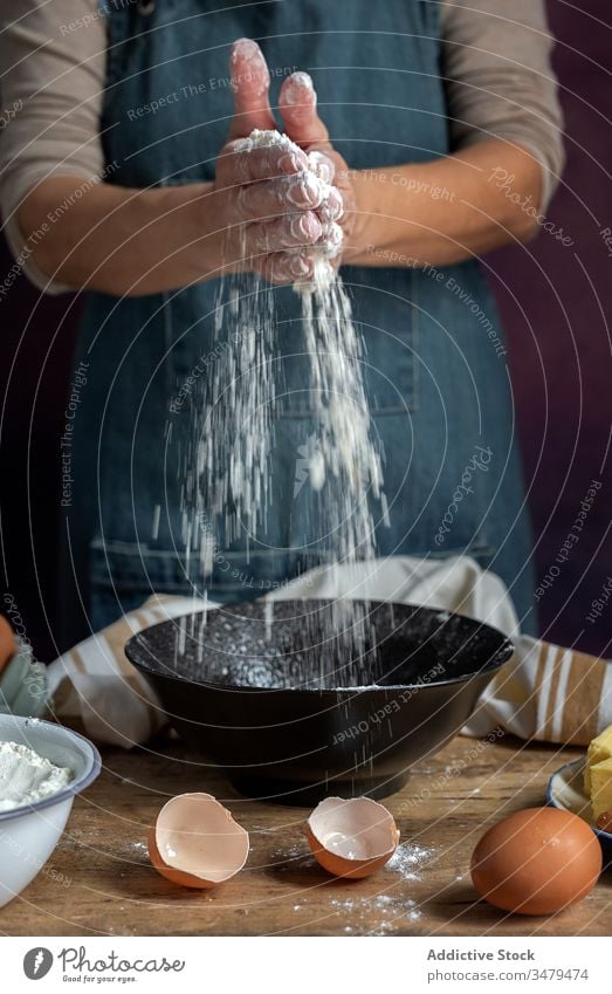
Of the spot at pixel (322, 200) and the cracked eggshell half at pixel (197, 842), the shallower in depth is the cracked eggshell half at pixel (197, 842).
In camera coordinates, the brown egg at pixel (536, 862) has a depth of 71.8 cm.
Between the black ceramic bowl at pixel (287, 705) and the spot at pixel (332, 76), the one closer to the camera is the black ceramic bowl at pixel (287, 705).
